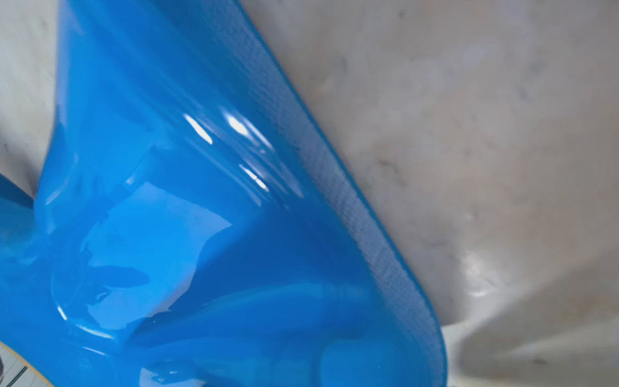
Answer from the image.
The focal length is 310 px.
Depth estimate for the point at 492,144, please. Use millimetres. 60
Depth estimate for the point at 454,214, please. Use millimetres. 70
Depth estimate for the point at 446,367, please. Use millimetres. 86
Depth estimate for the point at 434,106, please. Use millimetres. 63
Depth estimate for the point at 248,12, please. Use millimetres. 76
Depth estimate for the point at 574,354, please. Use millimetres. 69
